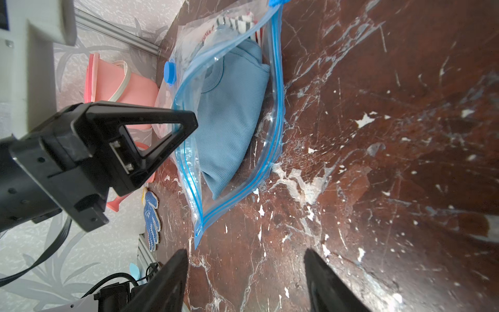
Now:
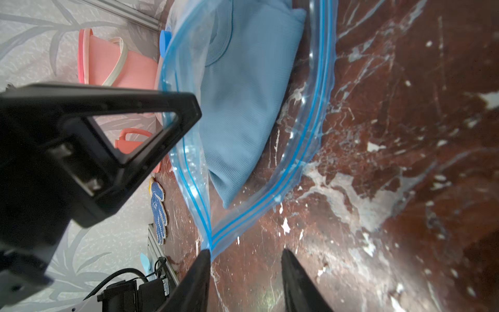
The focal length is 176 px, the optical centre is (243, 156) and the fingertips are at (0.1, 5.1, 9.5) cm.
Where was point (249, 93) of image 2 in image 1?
[235, 113]
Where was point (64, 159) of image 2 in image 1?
[116, 149]
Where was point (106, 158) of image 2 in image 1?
[135, 151]
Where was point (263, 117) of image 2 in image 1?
[245, 131]
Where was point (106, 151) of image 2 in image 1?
[134, 147]
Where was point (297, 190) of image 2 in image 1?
[269, 183]
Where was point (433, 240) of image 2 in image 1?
[340, 203]
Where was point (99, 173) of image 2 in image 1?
[131, 160]
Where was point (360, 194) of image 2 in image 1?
[305, 181]
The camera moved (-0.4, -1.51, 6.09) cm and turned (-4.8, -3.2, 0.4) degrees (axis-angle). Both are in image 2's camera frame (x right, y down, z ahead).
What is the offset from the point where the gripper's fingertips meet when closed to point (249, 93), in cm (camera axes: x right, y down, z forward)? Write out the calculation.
Same point in image 1: (235, 113)
Lens distortion: small
Corrected for the turn = (235, 113) rotated by (4.8, 3.2, -0.4) degrees = (244, 97)
Shift in x = 244 - 249 = -5 px, too small to triangulate
Estimated depth ≈ 17.0 cm
Right of the camera ≈ 0.6 cm
Down from the camera ≈ -5.8 cm
Offset = (right, down, depth) - fingertips = (0.6, -5.8, 17.0) - (0.1, 5.1, 9.5) = (0.5, -10.9, 7.5) cm
Is that point where the fingertips would close? no
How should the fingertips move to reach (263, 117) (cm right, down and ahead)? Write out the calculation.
Same point in image 1: (245, 131)
Lens distortion: small
Corrected for the turn = (245, 131) rotated by (4.8, 3.2, -0.4) degrees = (255, 116)
Shift in x = 255 - 263 = -8 px, too small to triangulate
Estimated depth ≈ 16.4 cm
Right of the camera ≈ 1.9 cm
Down from the camera ≈ -3.4 cm
Offset = (right, down, depth) - fingertips = (1.9, -3.4, 16.4) - (0.1, 5.1, 9.5) = (1.8, -8.5, 6.9) cm
Is that point where the fingertips would close? no
